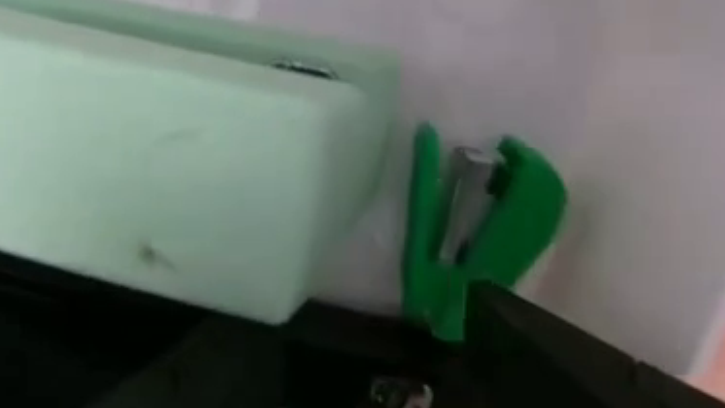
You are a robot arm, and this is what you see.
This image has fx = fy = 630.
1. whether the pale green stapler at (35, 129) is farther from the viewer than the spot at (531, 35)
Nope.
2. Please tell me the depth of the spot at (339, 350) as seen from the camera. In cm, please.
Somewhere near 10.9 cm.
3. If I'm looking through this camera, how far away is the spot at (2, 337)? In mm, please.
Somewhere near 96 mm.
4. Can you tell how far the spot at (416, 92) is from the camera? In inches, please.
4.8 in, roughly.
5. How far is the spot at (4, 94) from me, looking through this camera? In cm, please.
The spot at (4, 94) sits about 7.2 cm away.
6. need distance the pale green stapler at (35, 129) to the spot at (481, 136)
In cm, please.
Close to 8.3 cm.
